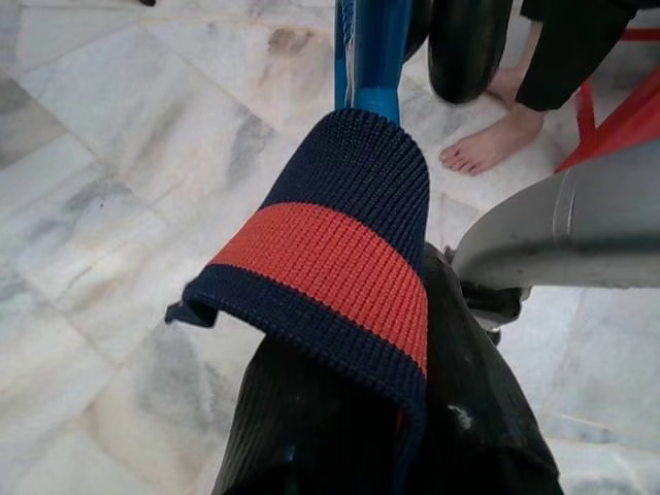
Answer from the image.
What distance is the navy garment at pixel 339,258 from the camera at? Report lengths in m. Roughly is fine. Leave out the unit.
0.06

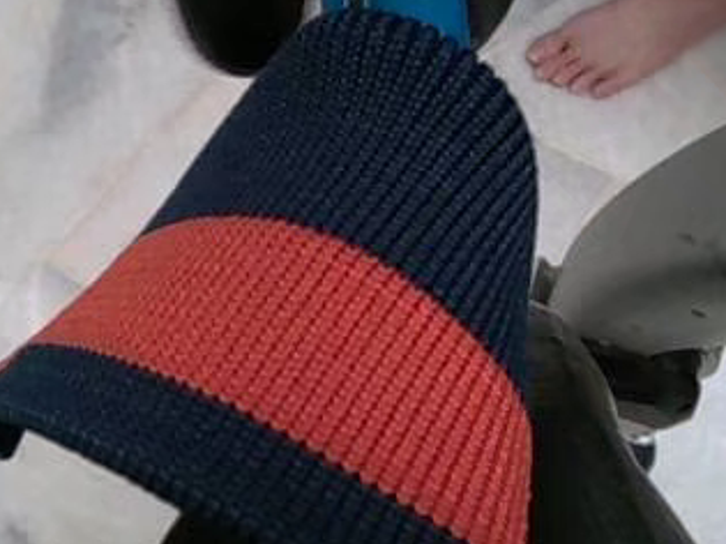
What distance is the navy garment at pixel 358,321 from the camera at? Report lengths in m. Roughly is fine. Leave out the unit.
0.06

